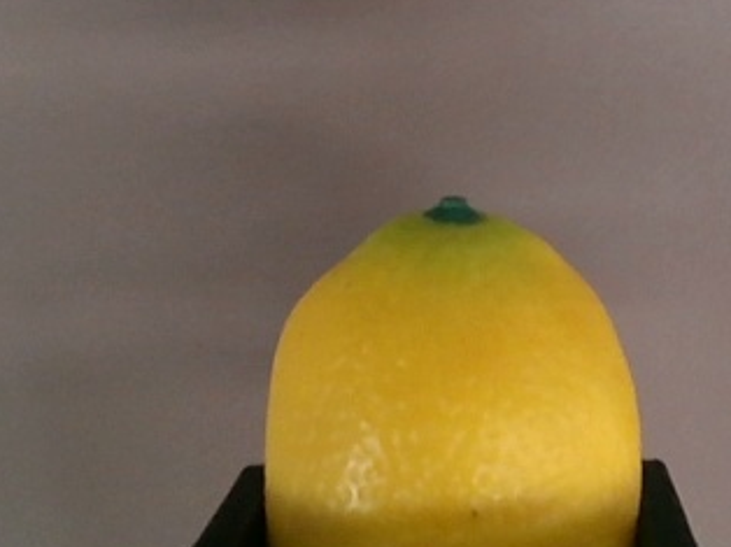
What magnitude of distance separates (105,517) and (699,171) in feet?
0.78

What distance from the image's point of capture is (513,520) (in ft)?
0.42

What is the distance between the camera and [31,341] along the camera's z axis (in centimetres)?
31.8

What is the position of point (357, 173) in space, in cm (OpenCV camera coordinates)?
(-0.2, -3.1, 27.8)

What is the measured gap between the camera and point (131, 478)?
0.34 meters

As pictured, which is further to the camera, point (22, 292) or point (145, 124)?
point (22, 292)

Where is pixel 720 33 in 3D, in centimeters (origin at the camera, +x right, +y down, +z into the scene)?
(10.2, -6.9, 24.4)

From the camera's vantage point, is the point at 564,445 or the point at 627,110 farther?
the point at 627,110

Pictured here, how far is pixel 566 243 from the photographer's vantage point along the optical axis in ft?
0.91

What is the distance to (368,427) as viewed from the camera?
0.13 metres

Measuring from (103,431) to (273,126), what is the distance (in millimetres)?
125

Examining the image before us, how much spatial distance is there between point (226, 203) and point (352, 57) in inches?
2.43

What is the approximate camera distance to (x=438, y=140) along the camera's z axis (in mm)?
269

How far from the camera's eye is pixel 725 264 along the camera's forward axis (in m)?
0.27

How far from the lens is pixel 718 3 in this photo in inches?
9.47

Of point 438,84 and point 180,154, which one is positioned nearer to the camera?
point 438,84

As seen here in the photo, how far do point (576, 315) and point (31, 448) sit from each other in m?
0.25

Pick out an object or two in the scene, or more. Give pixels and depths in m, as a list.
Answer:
- lemon [455,476]: 0.128 m
